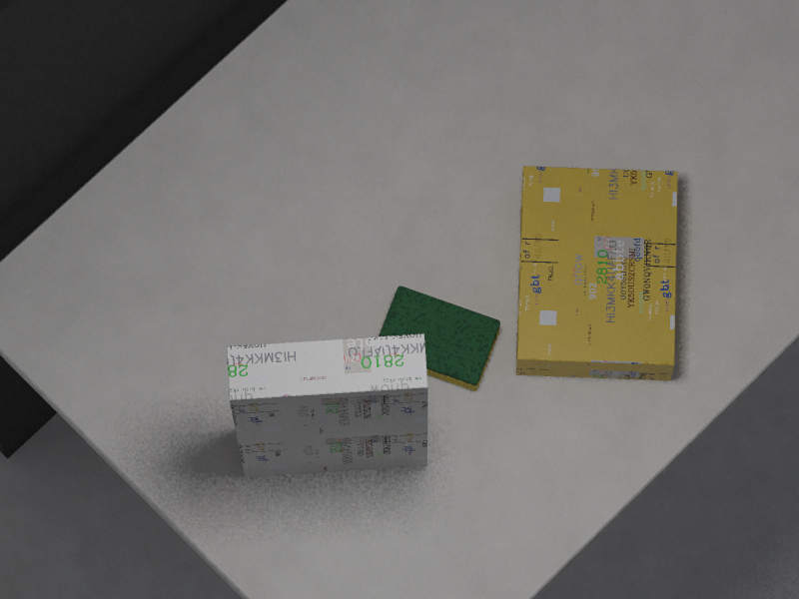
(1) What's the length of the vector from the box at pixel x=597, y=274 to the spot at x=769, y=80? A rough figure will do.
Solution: 0.3 m
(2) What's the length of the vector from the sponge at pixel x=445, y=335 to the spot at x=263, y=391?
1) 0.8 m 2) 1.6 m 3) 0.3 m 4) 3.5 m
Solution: 3) 0.3 m
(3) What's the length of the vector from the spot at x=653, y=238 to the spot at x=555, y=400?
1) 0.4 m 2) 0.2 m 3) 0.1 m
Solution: 2) 0.2 m
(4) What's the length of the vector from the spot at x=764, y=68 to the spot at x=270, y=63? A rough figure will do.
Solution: 0.5 m
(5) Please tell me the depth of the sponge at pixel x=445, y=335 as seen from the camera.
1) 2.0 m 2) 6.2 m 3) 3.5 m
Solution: 3) 3.5 m
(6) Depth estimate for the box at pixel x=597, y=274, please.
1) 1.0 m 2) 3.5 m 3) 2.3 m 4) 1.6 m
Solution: 2) 3.5 m
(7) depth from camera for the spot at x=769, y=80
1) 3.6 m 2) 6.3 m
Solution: 1) 3.6 m
